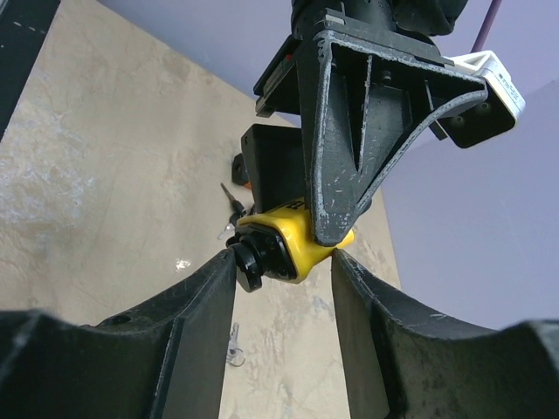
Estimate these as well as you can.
Check: the black stub at (249, 263) lies to the left of the end effector?
a) Yes b) No
a)
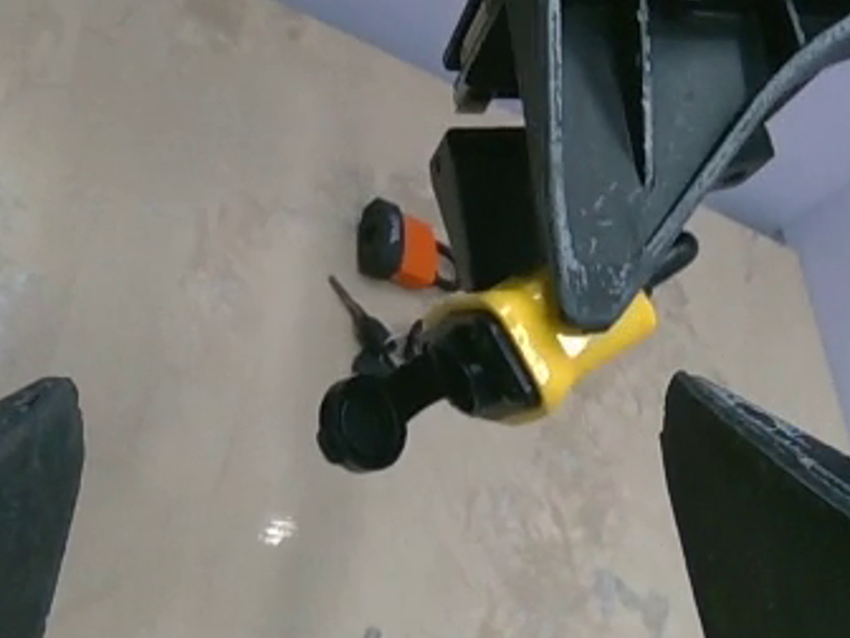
Check: the orange padlock at (416, 251) lies to the left of the end effector?
a) No b) Yes
a)
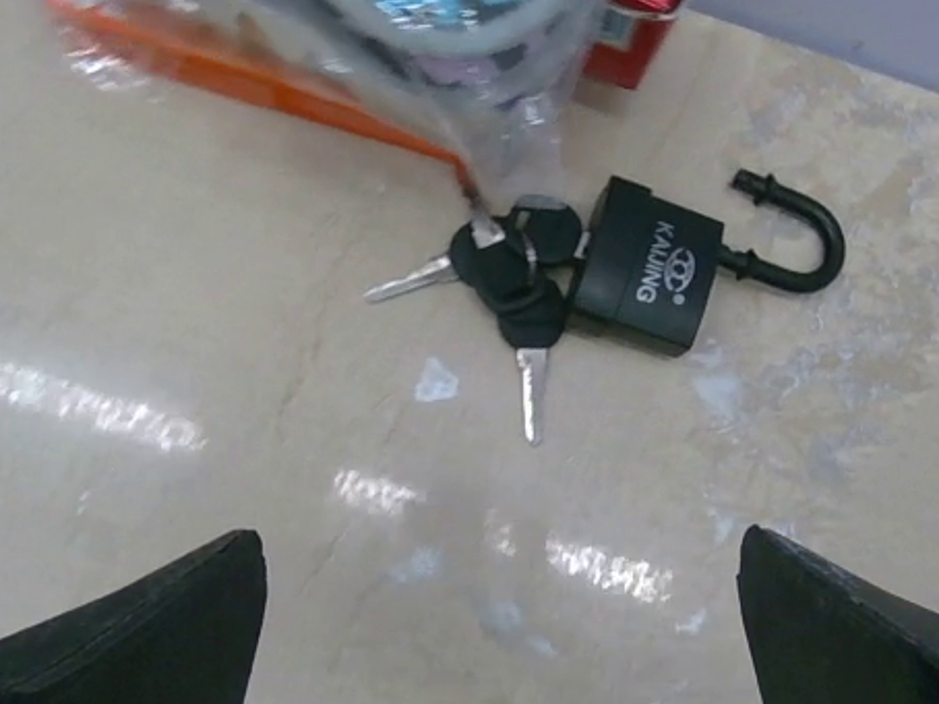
Check: the black padlock at (675, 270) lies to the left of the end effector?
a) No b) Yes
a)
